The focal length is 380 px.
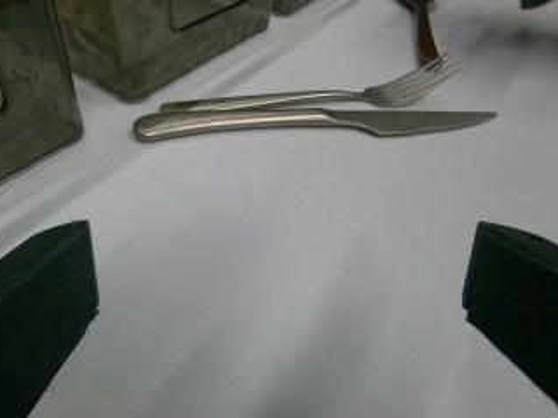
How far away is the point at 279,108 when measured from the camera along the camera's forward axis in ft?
0.760

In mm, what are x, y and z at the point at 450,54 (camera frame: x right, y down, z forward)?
(139, -126, 320)

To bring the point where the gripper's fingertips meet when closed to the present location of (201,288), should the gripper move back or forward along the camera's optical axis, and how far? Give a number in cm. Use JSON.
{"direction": "forward", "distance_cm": 3.4}

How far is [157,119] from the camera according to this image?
20.2cm

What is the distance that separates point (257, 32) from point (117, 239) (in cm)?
20.7

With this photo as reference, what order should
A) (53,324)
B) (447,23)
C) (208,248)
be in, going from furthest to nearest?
(447,23), (208,248), (53,324)

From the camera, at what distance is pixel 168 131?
19.9 cm

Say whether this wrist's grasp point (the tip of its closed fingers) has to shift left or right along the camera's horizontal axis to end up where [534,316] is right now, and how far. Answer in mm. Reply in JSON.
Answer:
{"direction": "right", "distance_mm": 47}

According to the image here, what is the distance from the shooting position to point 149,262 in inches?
5.96

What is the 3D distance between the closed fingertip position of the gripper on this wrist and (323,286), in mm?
54

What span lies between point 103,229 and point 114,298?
0.113 feet

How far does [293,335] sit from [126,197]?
0.097 m

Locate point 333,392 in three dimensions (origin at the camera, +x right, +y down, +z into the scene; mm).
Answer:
(19, 63, 132)

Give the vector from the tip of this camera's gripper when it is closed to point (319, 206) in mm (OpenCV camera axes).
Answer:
(20, -9, 74)

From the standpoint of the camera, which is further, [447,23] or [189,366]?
[447,23]

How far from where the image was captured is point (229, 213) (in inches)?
6.88

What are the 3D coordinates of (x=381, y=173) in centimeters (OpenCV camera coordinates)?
(5.5, -1.9, 21.1)

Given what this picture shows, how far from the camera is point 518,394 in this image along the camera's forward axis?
5.66 inches

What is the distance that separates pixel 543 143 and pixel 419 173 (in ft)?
0.332

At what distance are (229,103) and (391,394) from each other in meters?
0.170

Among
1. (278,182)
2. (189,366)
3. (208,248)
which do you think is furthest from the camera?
(278,182)

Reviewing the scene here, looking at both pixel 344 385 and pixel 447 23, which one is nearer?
pixel 344 385

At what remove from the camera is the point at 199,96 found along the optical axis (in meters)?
0.230

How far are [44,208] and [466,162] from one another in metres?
0.225

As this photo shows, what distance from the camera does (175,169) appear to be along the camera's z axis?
0.187 meters

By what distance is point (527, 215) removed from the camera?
0.208 metres
